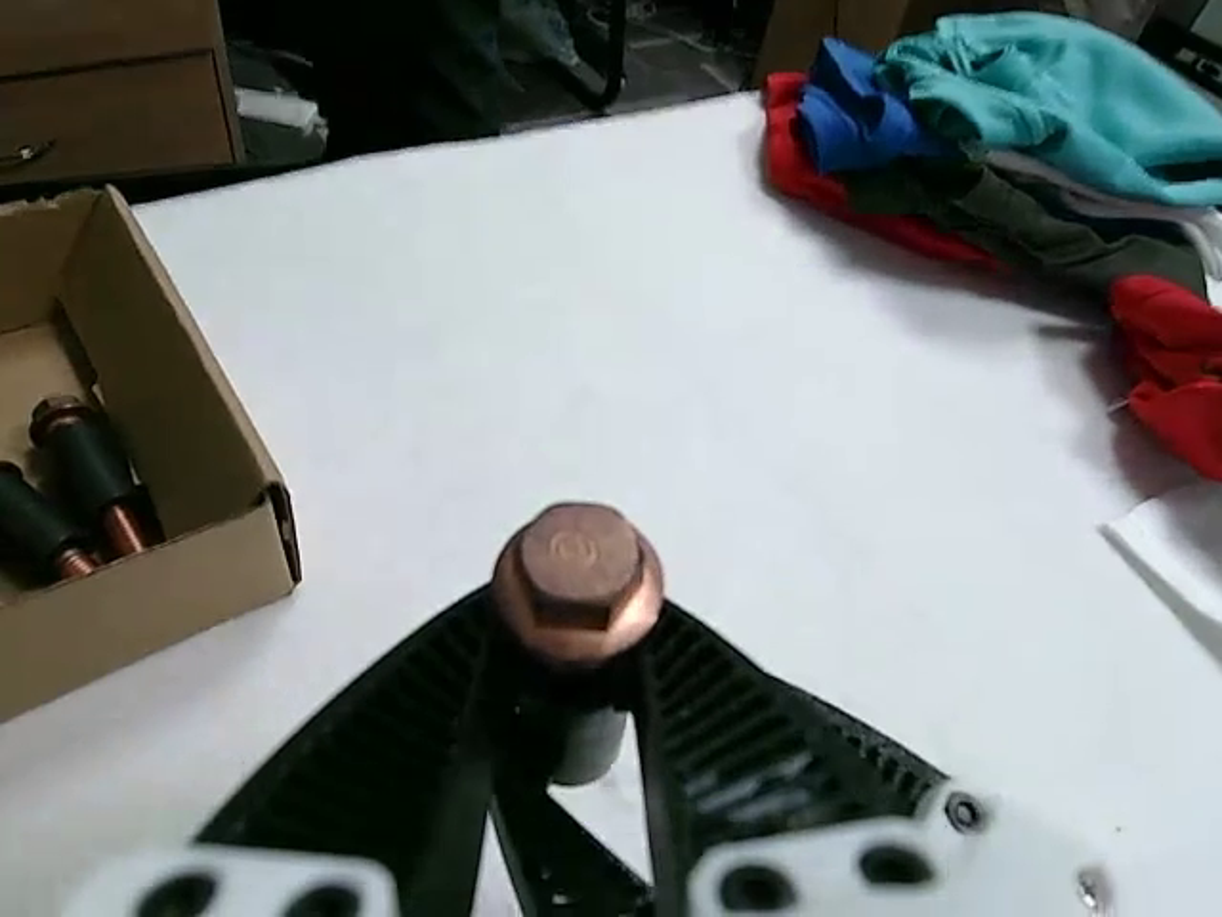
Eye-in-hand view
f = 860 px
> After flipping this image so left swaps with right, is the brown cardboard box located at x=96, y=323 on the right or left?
right
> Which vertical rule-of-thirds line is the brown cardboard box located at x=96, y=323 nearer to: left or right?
left
